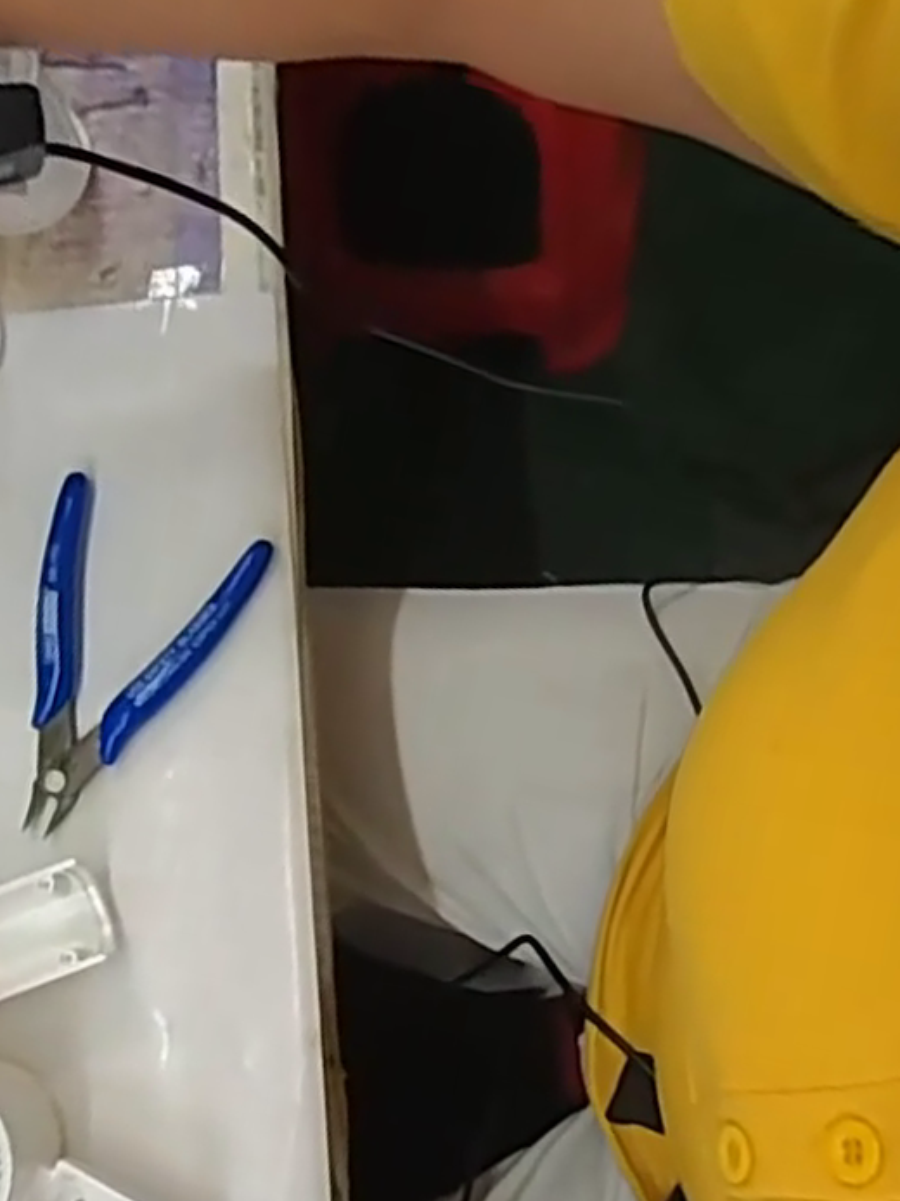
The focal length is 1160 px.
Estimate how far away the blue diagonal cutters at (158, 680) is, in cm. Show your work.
Edges: (269, 542), (27, 831)
Real size ≈ 13.1 cm
Size in pixels = √((269 − 27)² + (831 − 542)²) = 377 px
Distance from the camera = focal length × real size ÷ size in pixels = 1160 × 13.1 ÷ 377 = 40.3 cm
